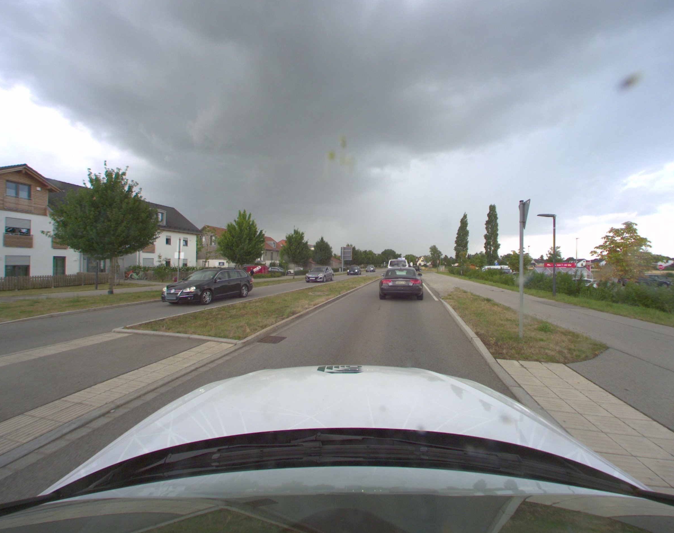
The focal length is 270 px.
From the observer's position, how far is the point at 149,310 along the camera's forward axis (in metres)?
9.55

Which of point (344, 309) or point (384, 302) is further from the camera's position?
point (384, 302)

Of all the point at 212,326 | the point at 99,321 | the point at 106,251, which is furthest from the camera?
the point at 106,251

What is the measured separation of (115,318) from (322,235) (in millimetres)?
42379

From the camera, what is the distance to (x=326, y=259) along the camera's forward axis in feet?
159

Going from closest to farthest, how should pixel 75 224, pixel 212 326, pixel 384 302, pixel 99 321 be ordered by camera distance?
pixel 212 326, pixel 99 321, pixel 384 302, pixel 75 224

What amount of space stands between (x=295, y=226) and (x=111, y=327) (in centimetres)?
3182

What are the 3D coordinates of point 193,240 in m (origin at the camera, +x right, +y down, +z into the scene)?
(-20.36, -3.63, 38.40)

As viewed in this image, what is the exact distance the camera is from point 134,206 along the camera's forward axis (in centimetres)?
1438

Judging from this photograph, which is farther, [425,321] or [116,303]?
[116,303]

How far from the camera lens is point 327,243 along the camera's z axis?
162ft

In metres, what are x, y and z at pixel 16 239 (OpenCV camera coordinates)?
(-25.09, -2.10, 21.20)

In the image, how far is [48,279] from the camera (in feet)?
66.0

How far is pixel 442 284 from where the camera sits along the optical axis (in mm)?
21971

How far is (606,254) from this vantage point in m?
16.5

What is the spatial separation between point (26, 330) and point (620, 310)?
16.9 metres

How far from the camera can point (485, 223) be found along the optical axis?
7108 centimetres

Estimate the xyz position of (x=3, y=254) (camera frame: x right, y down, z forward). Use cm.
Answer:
(-2527, -87, 2055)

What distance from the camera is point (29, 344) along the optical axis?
545 cm

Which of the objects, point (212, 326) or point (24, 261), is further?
point (24, 261)

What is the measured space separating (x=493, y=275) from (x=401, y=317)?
31.4 metres

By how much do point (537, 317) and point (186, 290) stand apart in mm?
11509

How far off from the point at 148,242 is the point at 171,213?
1085 inches
